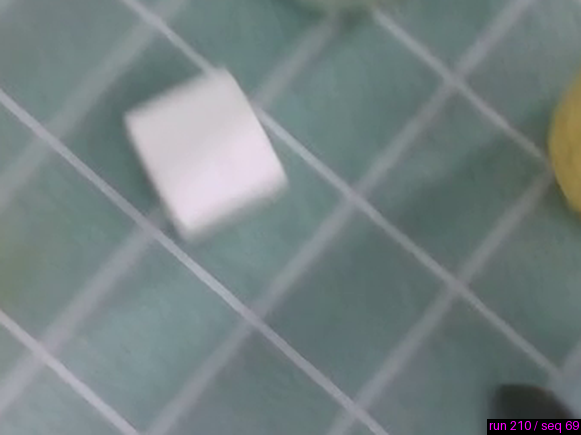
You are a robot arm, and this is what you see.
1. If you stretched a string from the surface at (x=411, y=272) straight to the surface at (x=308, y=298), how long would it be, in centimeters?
Measured point to point, the surface at (x=411, y=272) and the surface at (x=308, y=298) are 3 cm apart.
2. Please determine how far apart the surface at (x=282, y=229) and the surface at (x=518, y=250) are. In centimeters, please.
The actual distance between the surface at (x=282, y=229) and the surface at (x=518, y=250) is close to 7 cm.
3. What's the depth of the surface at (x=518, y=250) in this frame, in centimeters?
From the lens, the surface at (x=518, y=250) is about 33 cm away.
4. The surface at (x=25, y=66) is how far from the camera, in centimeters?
The photo places the surface at (x=25, y=66) at a depth of 33 cm.
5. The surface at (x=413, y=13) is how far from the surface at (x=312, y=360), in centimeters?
The distance of the surface at (x=312, y=360) from the surface at (x=413, y=13) is about 12 cm.
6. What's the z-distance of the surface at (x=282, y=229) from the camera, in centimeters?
The estimated depth of the surface at (x=282, y=229) from the camera is 33 cm.
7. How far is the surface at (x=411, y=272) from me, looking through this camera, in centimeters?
Seen from the camera, the surface at (x=411, y=272) lies at a depth of 33 cm.
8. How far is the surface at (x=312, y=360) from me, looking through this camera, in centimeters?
The surface at (x=312, y=360) appears at a camera distance of 32 cm.
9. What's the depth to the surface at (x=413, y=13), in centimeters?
The surface at (x=413, y=13) has a depth from the camera of 34 cm.
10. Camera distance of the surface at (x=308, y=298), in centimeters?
The distance from the camera to the surface at (x=308, y=298) is 32 cm.
